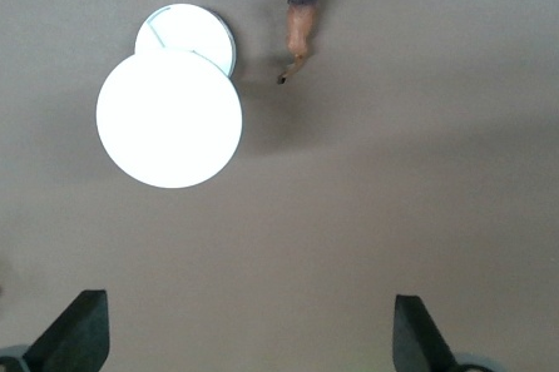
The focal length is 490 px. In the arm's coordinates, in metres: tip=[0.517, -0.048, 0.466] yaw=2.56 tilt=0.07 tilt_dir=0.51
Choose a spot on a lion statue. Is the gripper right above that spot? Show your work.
Lion statue: at (302, 29)
Where the gripper would land: (286, 133)
Error right in the image ≈ 0.022 m
Error up in the image ≈ 0.126 m
Image right, in the arm's axes = (cos(yaw), sin(yaw)) = (cos(2.56), sin(2.56)) = (-0.836, 0.549)
Image up, in the arm's axes = (-sin(yaw), cos(yaw)) = (-0.549, -0.836)
Move = error right · image right + error up · image up = 0.022 · (-0.836, 0.549) + 0.126 · (-0.549, -0.836) = (-0.088, -0.093) m
Goal = tip + move = (0.517, -0.048) + (-0.088, -0.093) = (0.429, -0.141) m
Length of the move = √((-0.088)² + (-0.093)²) = 0.128 m
Lined up (within 0.02 m)? 0.128 ≥ 0.02, so no
